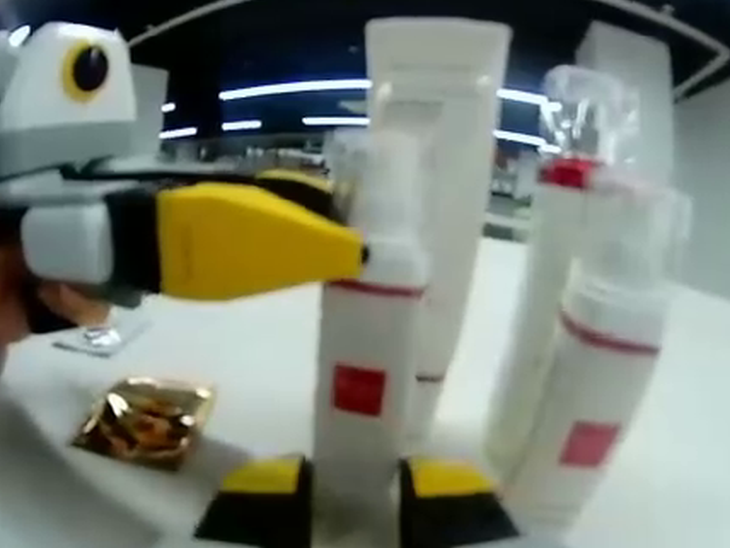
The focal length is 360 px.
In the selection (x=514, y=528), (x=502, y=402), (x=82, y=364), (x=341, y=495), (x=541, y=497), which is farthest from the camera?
(x=82, y=364)

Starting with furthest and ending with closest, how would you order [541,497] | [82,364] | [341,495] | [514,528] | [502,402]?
[82,364] > [502,402] > [341,495] > [541,497] > [514,528]

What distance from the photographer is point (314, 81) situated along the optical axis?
14.640 ft

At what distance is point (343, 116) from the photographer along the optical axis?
4.878 metres

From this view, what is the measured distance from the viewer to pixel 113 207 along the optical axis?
0.247 ft

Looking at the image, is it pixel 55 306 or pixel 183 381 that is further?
pixel 183 381

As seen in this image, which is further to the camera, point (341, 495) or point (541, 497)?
point (341, 495)

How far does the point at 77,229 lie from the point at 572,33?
3618mm

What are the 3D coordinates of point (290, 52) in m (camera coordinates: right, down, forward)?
(-0.899, -2.804, 3.793)

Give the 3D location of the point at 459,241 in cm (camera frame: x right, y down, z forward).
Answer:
(3.6, -1.3, 13.2)

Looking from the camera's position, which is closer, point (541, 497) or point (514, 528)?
point (514, 528)

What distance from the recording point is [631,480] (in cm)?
11.5

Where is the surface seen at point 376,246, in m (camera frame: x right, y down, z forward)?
(0.003, -0.007, 0.088)

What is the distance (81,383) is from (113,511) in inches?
4.08

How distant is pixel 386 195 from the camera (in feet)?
0.287

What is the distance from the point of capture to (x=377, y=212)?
88 mm

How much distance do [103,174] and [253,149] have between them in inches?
205.67

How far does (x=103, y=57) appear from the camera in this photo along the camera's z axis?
10.2cm

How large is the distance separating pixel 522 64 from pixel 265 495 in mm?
4321

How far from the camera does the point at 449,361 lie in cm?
14.1

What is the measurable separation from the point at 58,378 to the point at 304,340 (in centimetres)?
17.3

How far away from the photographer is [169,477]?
4.26 inches

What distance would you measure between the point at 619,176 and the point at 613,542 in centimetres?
13.3
